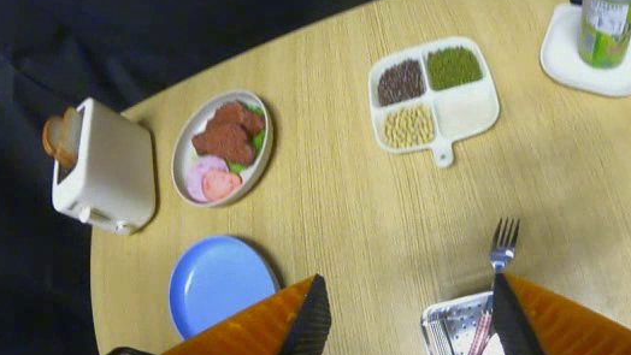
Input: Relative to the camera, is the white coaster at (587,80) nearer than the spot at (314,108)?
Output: Yes.
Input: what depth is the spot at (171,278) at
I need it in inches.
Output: 20.5
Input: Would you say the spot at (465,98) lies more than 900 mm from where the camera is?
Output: No.
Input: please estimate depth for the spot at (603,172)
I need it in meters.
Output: 0.327
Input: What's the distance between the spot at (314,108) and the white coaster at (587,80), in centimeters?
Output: 36.5
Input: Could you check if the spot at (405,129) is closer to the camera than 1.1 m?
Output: Yes.
